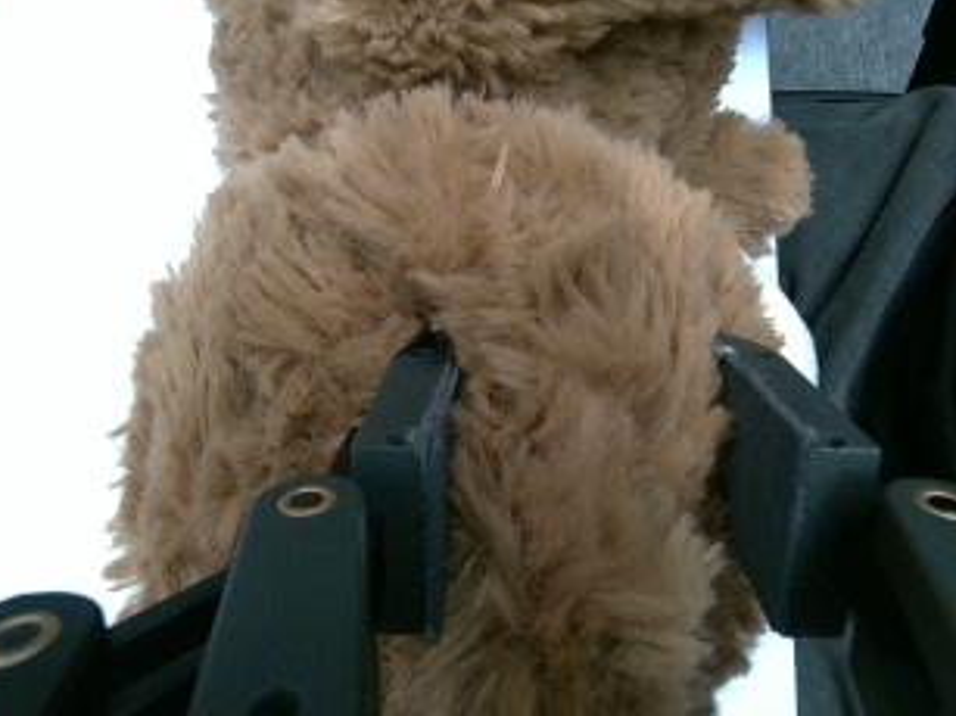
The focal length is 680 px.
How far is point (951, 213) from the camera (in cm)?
30.2
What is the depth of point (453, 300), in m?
0.087
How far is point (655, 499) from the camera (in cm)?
7.9
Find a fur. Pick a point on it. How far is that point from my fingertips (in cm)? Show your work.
Where the fingertips would meet: at (581, 387), depth ~ 11.4 cm
Fur: at (549, 281), depth ~ 8.7 cm
Forward = object depth - fingertip depth = 8.7 - 11.4 = -2.7 cm
Right of the fingertips ~ -0.6 cm
Down from the fingertips ~ -1.5 cm
Distance = sqrt(forward**2 + right**2 + down**2) = sqrt((-2.7)**2 + (-0.6)**2 + (-1.5)**2) = 3.1 cm
